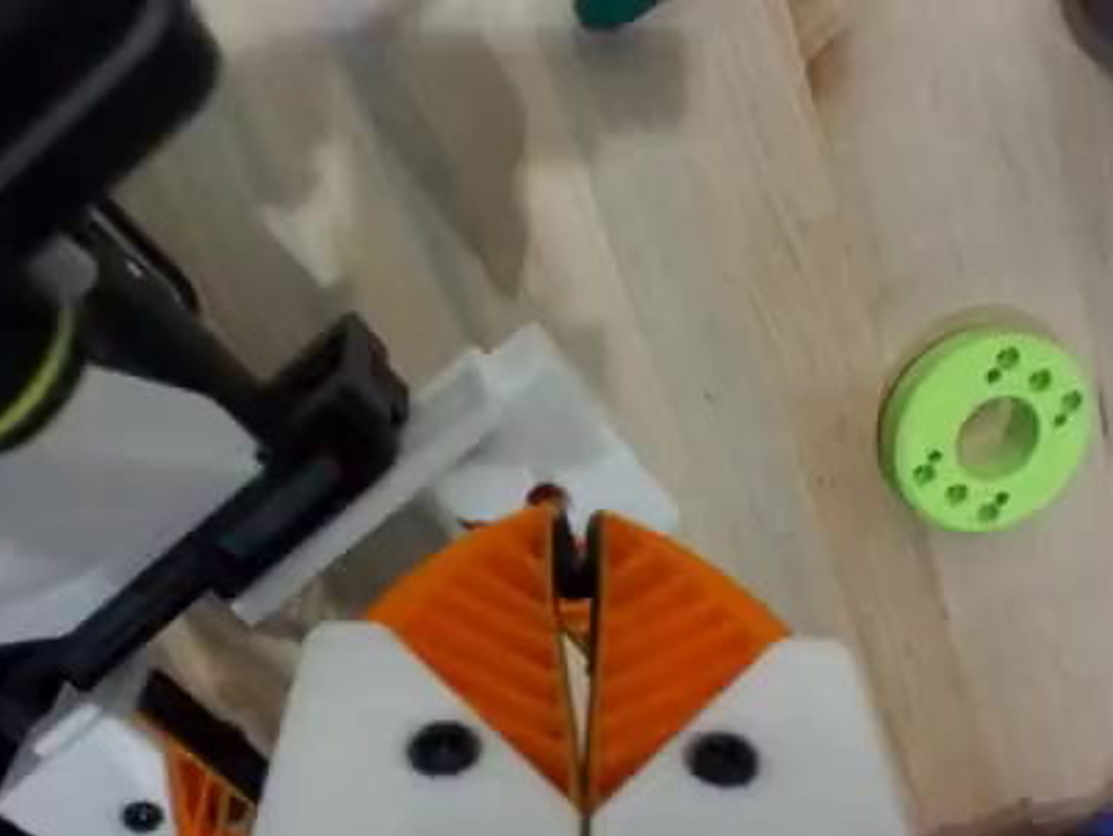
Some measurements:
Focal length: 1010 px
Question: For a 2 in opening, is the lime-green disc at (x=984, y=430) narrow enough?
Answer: No.

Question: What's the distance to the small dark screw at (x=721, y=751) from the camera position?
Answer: It's roughly 4.2 in from the lens.

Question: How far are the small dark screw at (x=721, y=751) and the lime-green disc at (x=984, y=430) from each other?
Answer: They're about 14.9 in apart.

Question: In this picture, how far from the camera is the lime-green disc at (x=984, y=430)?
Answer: 17.3 in from the camera.

